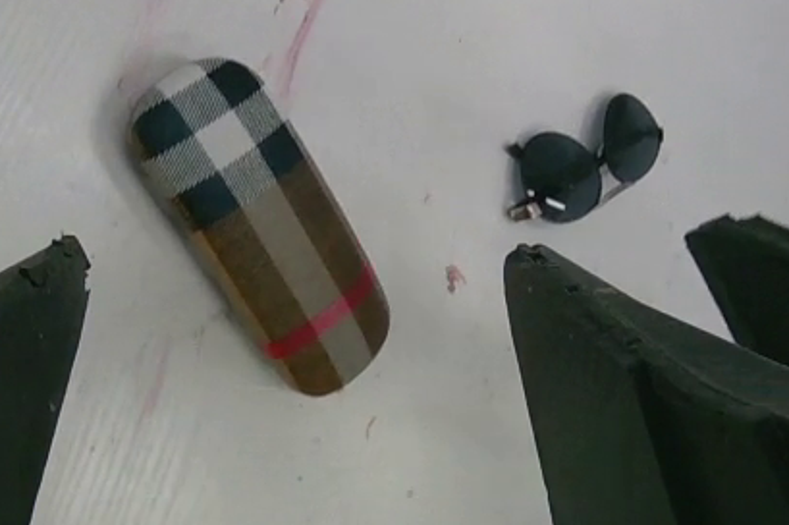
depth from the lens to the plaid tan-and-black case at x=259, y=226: 11.8 in
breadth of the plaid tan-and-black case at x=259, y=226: 2.4 in
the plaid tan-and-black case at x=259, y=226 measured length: 6.1 in
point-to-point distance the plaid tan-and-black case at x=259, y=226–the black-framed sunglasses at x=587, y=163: 9.6 in
